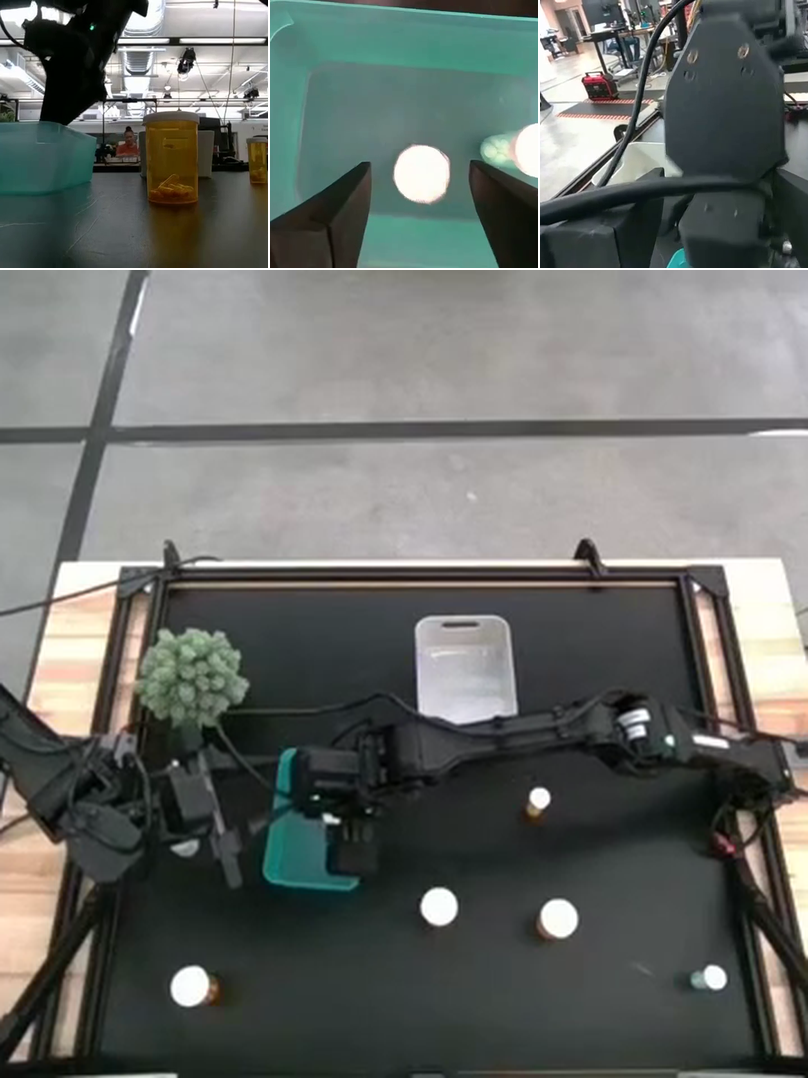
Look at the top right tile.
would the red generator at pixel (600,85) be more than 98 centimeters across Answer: No.
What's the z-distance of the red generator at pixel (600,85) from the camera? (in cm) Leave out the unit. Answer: 359.4
